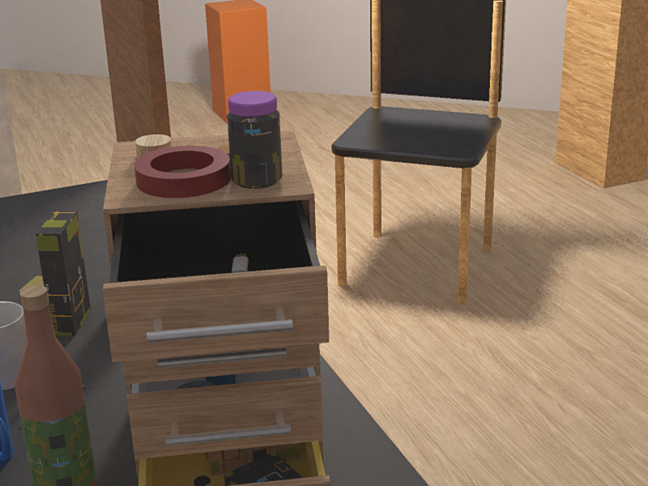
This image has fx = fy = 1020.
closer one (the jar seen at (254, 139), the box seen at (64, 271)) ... the jar
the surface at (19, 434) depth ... 4.7 ft
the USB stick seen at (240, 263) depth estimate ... 4.0 ft
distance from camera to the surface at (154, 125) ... 8.1 ft
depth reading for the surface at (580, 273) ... 10.6 ft
